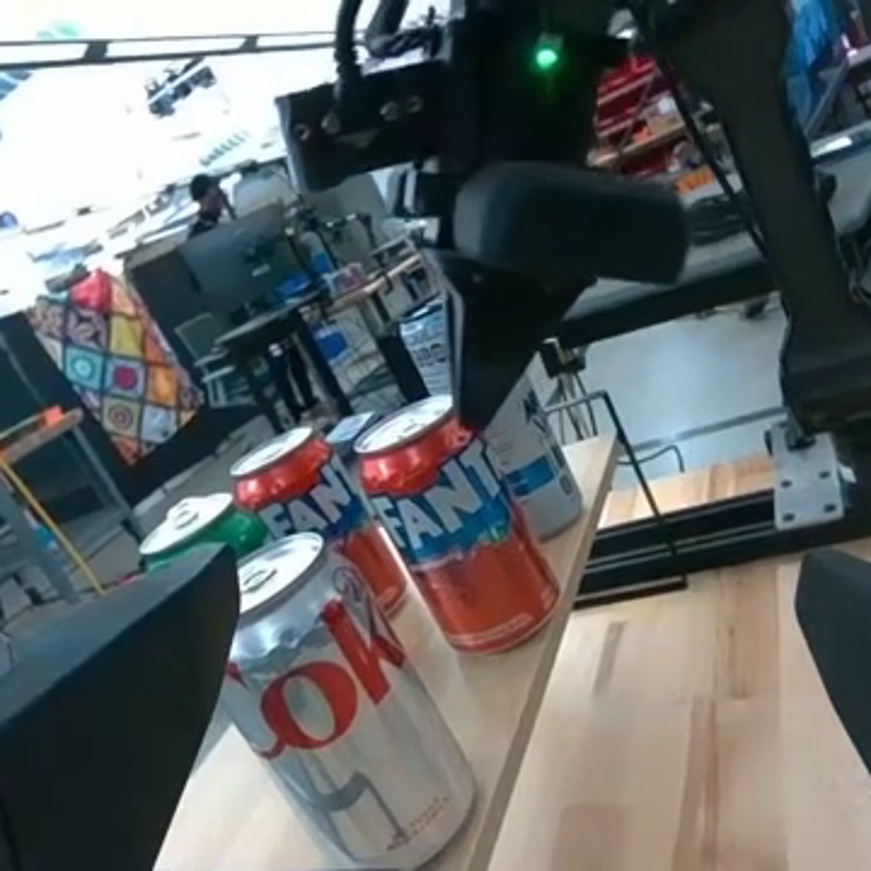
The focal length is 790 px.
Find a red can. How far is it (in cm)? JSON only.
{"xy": [293, 487], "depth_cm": 44.5}
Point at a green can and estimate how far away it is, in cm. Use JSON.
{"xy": [209, 521], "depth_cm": 38.4}
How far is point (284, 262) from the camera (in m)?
4.304
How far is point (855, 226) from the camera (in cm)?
84.7
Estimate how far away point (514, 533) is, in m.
0.384
